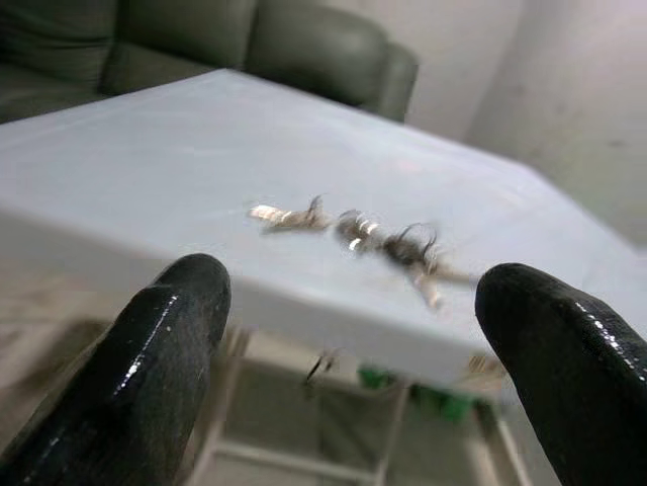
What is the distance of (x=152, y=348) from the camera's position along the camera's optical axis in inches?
2.48

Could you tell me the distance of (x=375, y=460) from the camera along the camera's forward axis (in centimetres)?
95.6

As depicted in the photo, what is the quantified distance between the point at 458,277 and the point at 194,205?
21.1 centimetres

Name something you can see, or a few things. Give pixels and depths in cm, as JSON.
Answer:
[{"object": "keys", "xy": [373, 234], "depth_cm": 35.3}]

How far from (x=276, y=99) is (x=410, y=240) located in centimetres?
53.0

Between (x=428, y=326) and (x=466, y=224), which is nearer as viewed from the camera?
(x=428, y=326)

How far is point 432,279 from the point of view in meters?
0.314

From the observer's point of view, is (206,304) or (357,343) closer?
(206,304)

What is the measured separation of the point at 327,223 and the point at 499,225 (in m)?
0.265

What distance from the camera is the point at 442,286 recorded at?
0.310 metres

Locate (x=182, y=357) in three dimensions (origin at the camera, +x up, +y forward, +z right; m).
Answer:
(-0.021, 0.072, -0.027)

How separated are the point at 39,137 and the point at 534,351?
0.371 metres

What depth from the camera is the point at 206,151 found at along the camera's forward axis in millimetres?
412

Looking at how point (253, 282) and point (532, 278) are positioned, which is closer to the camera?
point (532, 278)

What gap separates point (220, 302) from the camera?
0.307 feet

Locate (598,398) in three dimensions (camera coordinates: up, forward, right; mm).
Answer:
(-25, 64, 42)

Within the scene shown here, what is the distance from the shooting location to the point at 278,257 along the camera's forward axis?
10.74 inches

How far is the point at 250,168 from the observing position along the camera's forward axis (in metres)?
0.404
